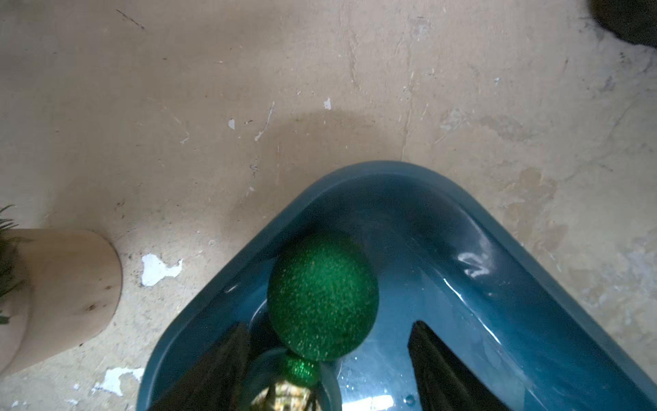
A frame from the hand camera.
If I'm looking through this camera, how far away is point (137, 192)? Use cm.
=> ~16.8 cm
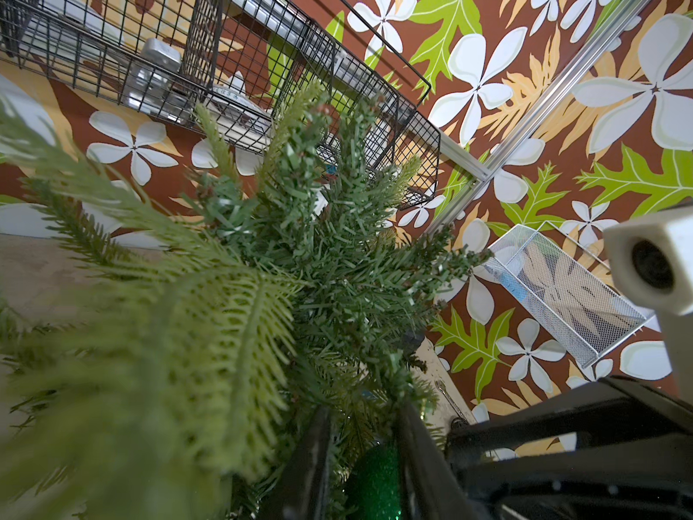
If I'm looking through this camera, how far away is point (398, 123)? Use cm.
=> ~51.5 cm
